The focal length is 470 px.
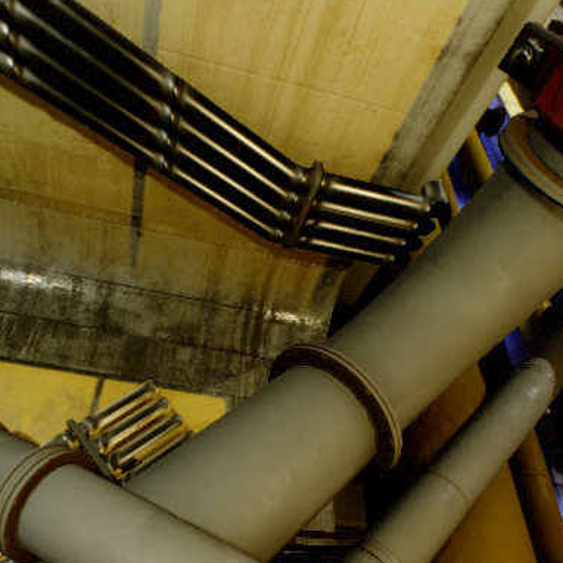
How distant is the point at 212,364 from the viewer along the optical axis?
253 cm

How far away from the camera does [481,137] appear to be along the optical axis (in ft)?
21.0

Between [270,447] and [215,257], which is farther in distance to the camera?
[215,257]

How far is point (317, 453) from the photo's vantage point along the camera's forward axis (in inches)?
62.2

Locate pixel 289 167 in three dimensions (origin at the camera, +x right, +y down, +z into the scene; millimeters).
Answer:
(20, -475, 2148)

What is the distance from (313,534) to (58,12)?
2.28 m

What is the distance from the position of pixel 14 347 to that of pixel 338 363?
5.35ft

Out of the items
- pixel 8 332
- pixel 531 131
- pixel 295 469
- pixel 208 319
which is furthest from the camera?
pixel 208 319

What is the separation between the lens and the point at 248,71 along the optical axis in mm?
1956

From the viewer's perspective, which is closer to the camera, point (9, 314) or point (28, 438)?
point (28, 438)

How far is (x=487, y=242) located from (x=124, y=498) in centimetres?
159

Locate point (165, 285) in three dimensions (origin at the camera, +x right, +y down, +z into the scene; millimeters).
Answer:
(-664, 32, 2633)

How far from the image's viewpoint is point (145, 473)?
1.44m

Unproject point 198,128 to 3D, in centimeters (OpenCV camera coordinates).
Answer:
(-35, -61, 201)

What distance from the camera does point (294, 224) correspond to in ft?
7.71

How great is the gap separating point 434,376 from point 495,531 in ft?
2.70

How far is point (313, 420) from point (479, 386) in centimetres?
145

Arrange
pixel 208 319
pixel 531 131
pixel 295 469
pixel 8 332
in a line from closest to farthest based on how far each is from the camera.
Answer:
1. pixel 295 469
2. pixel 531 131
3. pixel 8 332
4. pixel 208 319

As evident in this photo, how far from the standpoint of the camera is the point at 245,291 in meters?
2.73

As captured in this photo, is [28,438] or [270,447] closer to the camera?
[270,447]

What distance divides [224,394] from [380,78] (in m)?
1.58

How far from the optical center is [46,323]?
2.38 metres

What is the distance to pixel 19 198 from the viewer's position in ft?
7.66
